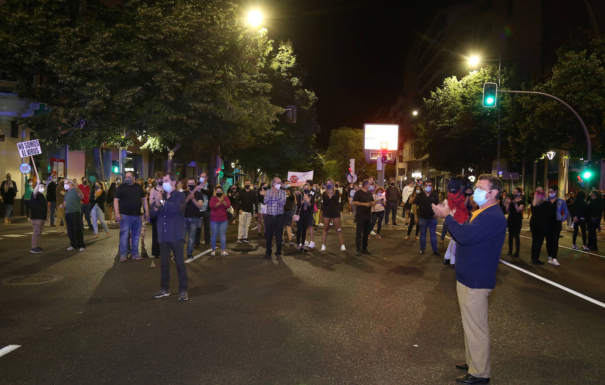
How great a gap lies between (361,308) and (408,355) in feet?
6.18

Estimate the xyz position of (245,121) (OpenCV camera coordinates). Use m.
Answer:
(-2.73, -3.39, 23.00)

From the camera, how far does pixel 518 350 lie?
5.14 meters

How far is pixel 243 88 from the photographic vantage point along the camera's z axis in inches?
887

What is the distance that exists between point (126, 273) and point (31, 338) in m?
3.98

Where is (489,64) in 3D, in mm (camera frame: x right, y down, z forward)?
(15927, -10893, 41188)

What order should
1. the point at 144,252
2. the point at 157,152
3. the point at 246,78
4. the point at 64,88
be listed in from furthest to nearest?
the point at 157,152 → the point at 246,78 → the point at 64,88 → the point at 144,252

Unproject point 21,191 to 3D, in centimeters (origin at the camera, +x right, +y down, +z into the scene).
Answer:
(-1379, -6, 2380)

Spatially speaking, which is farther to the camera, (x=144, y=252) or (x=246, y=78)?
(x=246, y=78)

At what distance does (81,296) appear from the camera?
7.30 metres

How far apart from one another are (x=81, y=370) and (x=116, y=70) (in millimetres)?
16245

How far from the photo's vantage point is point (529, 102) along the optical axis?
2909cm

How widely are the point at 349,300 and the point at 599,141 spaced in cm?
2800

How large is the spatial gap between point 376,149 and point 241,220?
22.6m

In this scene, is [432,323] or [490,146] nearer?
[432,323]

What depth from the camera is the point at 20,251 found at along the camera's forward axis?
38.4ft

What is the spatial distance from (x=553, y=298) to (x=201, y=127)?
17.4m

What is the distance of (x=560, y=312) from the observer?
6754 mm

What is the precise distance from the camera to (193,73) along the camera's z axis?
19.8 metres

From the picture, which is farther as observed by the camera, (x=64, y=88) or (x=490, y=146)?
(x=490, y=146)

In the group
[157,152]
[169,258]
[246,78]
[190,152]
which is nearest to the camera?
[169,258]

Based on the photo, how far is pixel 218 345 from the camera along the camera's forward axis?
5141 mm

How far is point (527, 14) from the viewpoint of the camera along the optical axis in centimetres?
4234
